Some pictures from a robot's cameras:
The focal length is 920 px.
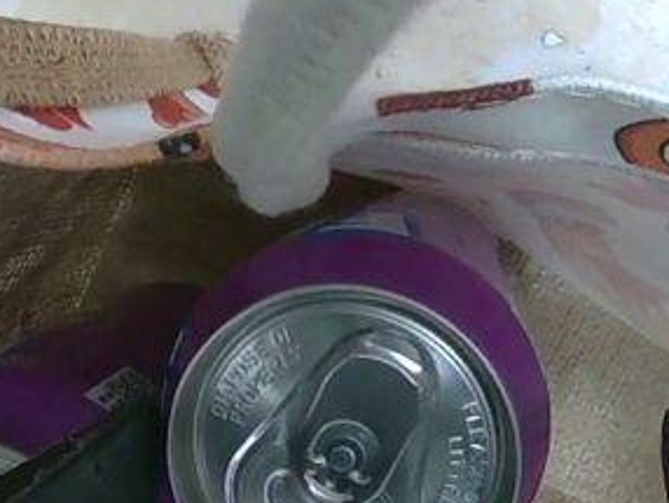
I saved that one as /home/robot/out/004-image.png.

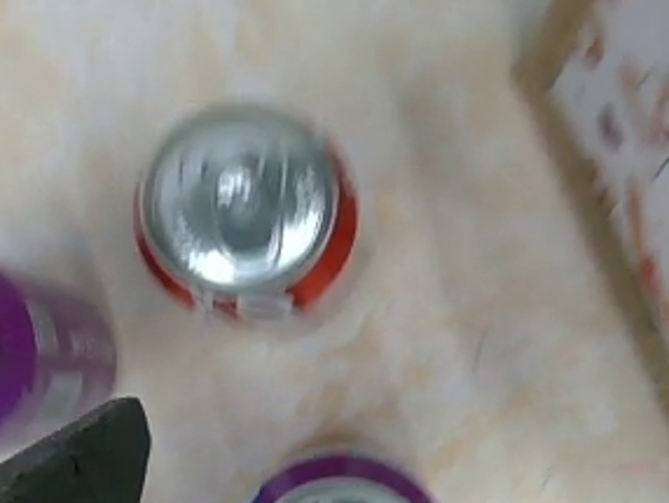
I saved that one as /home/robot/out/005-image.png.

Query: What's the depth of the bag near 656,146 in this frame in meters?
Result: Looks like 0.270 m.
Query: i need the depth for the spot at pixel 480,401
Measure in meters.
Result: 0.356 m.
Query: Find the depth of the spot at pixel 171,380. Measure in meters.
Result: Close to 0.361 m.
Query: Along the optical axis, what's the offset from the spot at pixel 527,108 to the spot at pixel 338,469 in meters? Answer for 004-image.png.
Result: By about 0.034 m.
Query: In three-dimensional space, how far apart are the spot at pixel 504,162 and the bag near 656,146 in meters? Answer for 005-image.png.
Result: They're about 0.105 m apart.
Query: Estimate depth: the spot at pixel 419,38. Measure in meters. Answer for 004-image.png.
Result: Around 0.236 m.
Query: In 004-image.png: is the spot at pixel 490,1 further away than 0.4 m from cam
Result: no
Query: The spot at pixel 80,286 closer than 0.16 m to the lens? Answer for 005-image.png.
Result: no
